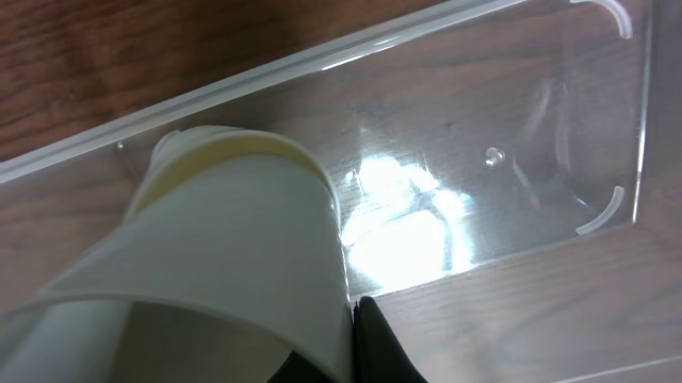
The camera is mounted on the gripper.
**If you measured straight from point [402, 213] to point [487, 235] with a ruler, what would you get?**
6.1 centimetres

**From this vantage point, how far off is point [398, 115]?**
19.3 centimetres

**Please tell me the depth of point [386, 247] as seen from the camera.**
23.2 centimetres

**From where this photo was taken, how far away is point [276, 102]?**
18.8 centimetres

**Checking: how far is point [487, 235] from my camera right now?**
22.9 centimetres

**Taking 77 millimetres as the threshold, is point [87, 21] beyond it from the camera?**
yes

